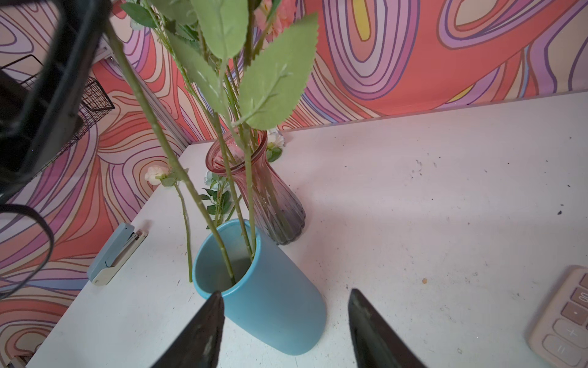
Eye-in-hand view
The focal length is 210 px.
- the surface at (117, 326)–the surface at (127, 206) distance (centimeters): 39
- camera range to the surface at (141, 308) (centimeters): 45
- the surface at (333, 90) / the surface at (358, 131) distance (centimeters): 13
- the surface at (333, 90)-the surface at (399, 164) closer to camera: surface at (399, 164)
- the surface at (148, 61) depth value (centimeters): 68
- the surface at (127, 206) camera depth (centimeters): 71
- range to the surface at (358, 131) (centimeters): 56
- the surface at (117, 326) distance to camera (centimeters): 45
